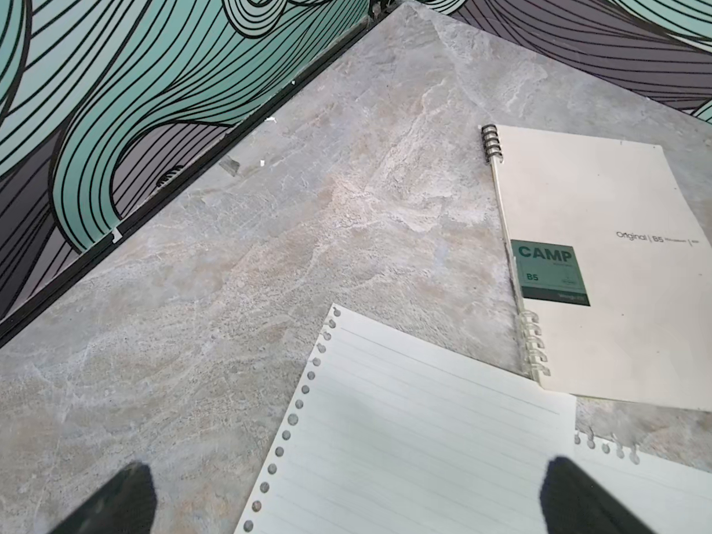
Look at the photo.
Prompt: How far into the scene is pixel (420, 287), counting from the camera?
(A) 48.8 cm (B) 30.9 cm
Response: (B) 30.9 cm

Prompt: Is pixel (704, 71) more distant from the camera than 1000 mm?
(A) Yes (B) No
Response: (B) No

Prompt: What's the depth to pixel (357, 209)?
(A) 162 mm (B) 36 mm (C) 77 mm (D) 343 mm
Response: (D) 343 mm

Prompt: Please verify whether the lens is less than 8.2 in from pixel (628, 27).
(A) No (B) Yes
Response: (A) No

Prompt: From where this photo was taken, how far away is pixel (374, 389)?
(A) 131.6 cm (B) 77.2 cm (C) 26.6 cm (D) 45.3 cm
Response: (C) 26.6 cm

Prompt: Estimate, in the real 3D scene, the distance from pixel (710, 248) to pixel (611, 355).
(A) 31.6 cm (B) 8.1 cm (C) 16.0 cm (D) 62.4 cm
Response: (C) 16.0 cm

